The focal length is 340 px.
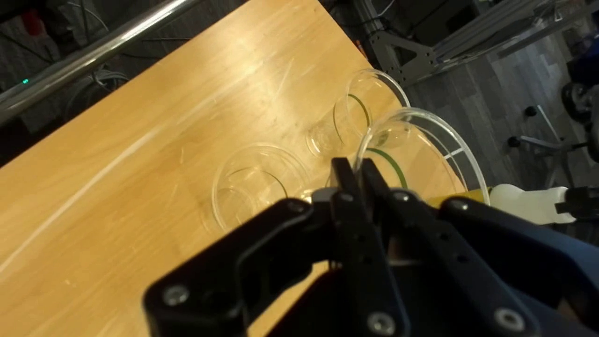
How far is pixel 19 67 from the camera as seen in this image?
116.4cm

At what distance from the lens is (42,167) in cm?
31.3

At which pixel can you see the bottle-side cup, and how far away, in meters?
[353, 105], 0.509 meters

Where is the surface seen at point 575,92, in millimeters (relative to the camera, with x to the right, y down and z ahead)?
(2393, -674, 2994)

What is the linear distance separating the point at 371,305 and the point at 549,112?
3.509 m

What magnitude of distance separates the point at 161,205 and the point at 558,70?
383.3cm

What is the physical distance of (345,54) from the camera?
525 mm

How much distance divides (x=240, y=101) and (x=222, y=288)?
361mm

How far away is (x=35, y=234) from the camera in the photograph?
300 millimetres

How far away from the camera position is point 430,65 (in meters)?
1.609

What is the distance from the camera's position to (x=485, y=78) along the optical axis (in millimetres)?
2535

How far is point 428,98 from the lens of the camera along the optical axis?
2.172 meters

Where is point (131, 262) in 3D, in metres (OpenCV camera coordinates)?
(-0.162, 0.089, 0.329)

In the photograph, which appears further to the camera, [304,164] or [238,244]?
[304,164]

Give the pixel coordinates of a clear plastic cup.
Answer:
(391,161)

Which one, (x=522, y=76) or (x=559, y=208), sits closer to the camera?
(x=559, y=208)

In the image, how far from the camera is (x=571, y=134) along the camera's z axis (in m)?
2.957

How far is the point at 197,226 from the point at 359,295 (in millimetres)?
319

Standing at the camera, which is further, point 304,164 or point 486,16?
point 486,16
